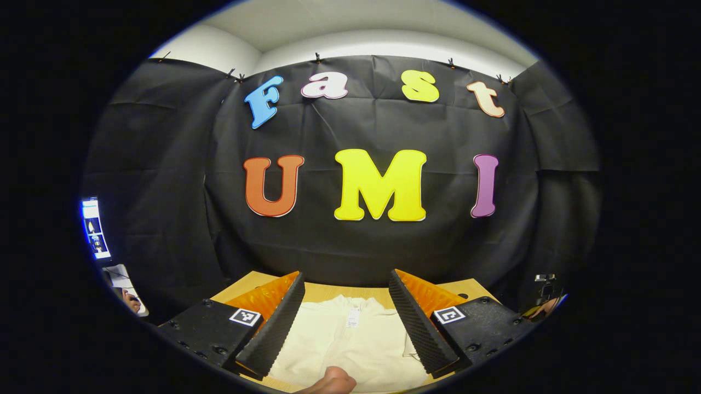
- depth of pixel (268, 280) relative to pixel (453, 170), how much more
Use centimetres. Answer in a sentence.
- Relative to the camera, pixel (268, 280) is deeper than pixel (453, 170) by 10.3 centimetres.
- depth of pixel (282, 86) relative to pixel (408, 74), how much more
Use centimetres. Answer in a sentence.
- Relative to the camera, pixel (282, 86) is deeper than pixel (408, 74) by 9.8 centimetres.
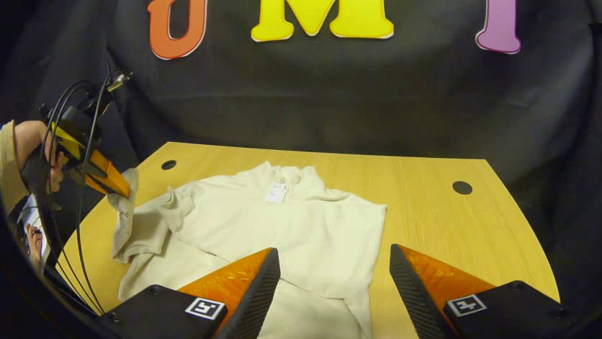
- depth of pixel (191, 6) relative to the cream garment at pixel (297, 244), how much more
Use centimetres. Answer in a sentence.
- Relative to the camera, pixel (191, 6) is deeper than the cream garment at pixel (297, 244) by 7.8 centimetres.
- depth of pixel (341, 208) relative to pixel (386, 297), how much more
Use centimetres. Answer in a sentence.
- Relative to the camera, pixel (341, 208) is deeper than pixel (386, 297) by 18.1 centimetres.
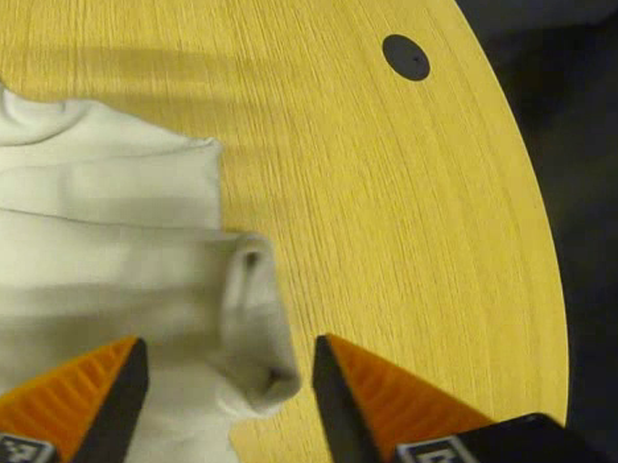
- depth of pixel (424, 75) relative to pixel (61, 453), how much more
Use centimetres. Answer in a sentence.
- Relative to the camera, pixel (424, 75) is deeper than pixel (61, 453) by 28.0 centimetres.
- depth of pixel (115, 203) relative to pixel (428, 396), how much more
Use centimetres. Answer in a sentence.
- Relative to the camera, pixel (115, 203) is deeper than pixel (428, 396) by 12.0 centimetres.
